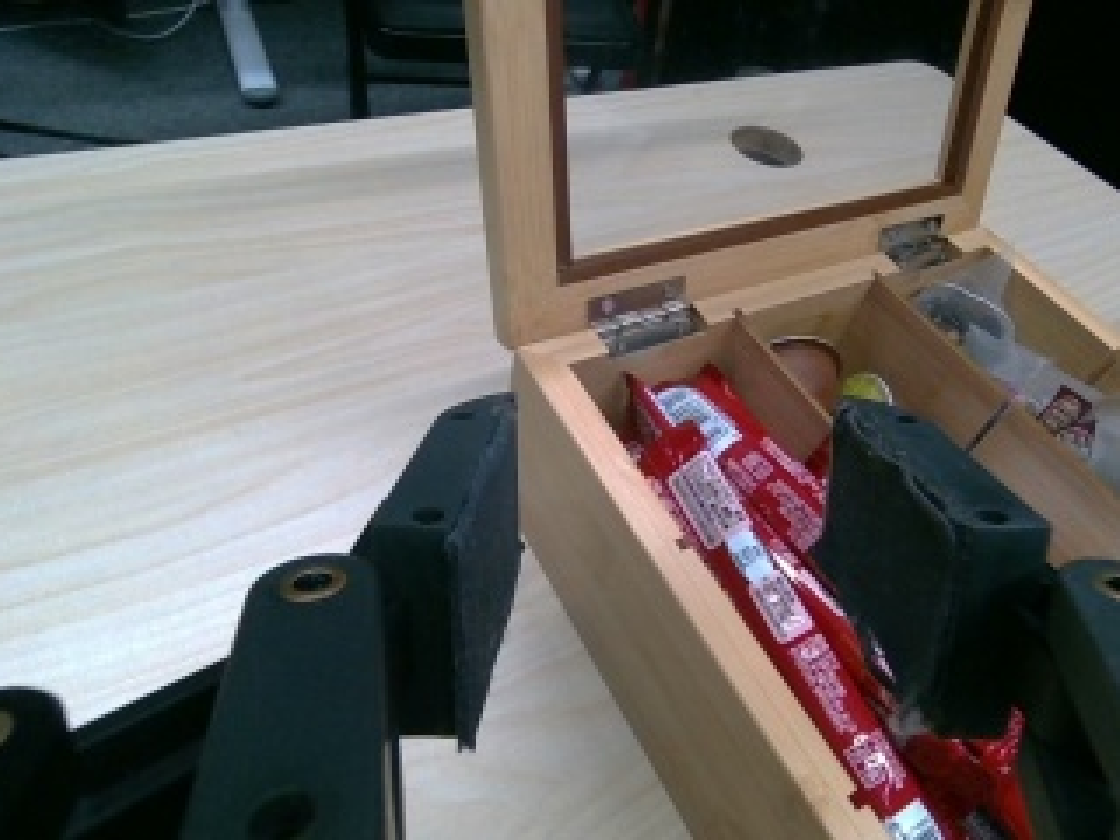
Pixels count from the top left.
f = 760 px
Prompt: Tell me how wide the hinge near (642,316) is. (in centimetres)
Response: about 1.9 cm

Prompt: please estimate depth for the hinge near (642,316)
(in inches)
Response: about 9.9 in

